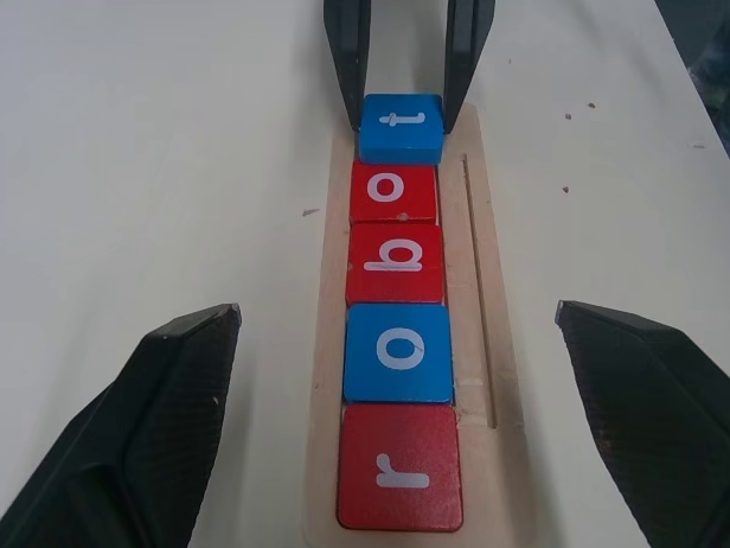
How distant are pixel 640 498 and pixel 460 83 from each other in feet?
0.419

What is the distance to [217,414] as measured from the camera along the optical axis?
0.294 ft

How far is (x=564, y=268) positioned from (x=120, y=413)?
0.128 meters

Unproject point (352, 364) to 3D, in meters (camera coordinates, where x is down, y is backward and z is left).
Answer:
(0.024, -0.122, 0.003)

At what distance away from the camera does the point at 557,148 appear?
17.3 centimetres

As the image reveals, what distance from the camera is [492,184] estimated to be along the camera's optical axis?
0.164 meters

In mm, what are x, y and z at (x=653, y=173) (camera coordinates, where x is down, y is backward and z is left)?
(-36, -165, -103)

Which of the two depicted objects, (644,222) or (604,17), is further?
(604,17)

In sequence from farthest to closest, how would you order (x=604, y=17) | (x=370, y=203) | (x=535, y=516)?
1. (x=604, y=17)
2. (x=370, y=203)
3. (x=535, y=516)

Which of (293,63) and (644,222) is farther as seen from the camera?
(293,63)

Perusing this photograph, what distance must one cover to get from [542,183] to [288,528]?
13.4cm

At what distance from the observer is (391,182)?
155 mm

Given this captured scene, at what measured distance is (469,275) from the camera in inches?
5.53

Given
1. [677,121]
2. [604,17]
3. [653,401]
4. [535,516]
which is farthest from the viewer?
[604,17]

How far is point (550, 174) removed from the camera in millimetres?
166

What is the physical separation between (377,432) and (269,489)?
0.106 ft

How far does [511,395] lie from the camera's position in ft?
0.400

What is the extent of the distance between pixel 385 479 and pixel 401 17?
8.06 inches

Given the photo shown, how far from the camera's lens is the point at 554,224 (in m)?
0.154

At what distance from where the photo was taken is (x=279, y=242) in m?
0.159

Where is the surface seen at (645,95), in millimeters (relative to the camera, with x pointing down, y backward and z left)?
(-72, -187, -113)

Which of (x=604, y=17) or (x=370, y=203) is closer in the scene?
(x=370, y=203)

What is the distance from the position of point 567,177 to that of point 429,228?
6.0cm
